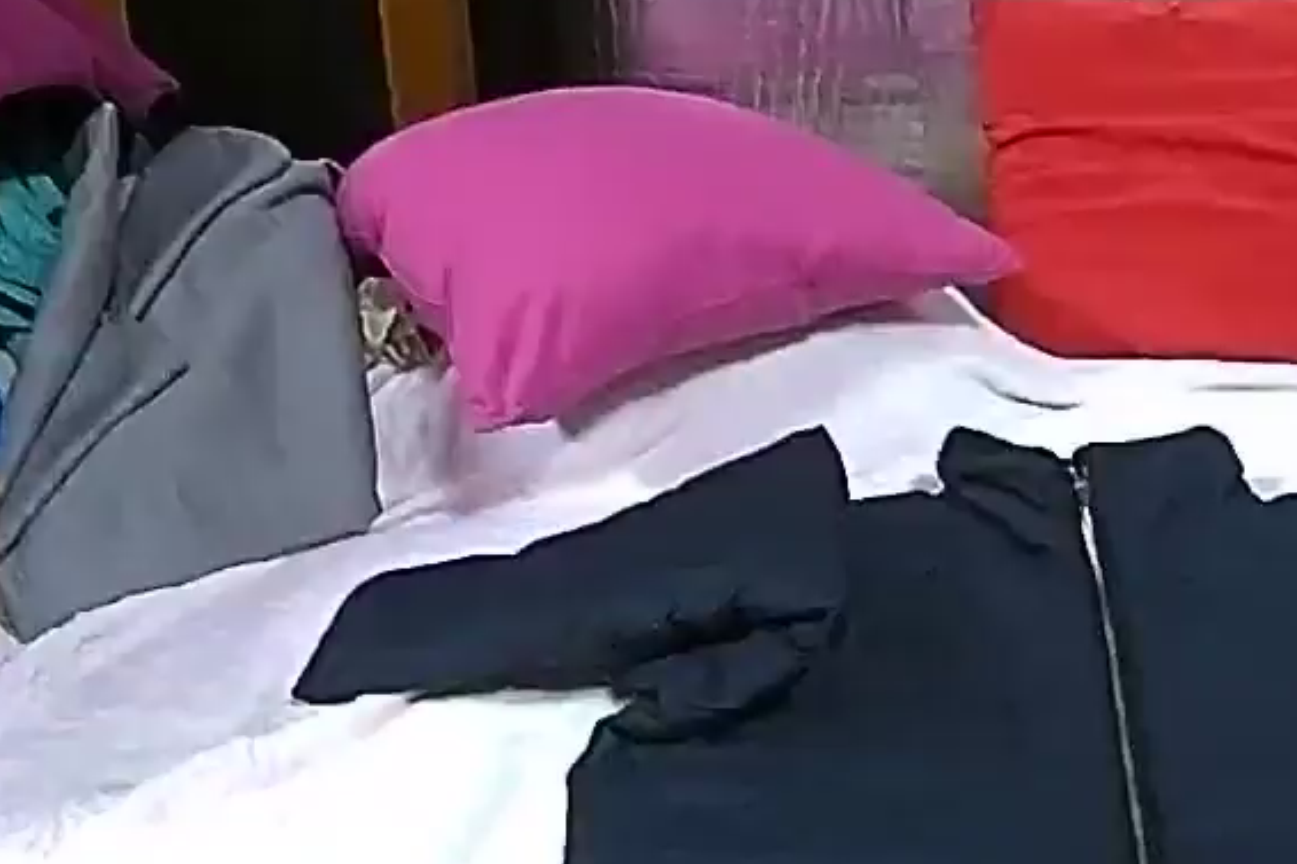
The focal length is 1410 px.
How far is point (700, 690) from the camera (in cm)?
60.6
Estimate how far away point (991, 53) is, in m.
1.20
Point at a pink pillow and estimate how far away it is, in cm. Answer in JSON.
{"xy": [576, 239], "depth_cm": 85.1}
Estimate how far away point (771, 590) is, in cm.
59.5
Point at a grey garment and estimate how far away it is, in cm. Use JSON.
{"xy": [182, 425], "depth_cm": 88.8}
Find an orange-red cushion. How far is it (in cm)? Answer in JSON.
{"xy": [1199, 166], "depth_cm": 109.6}
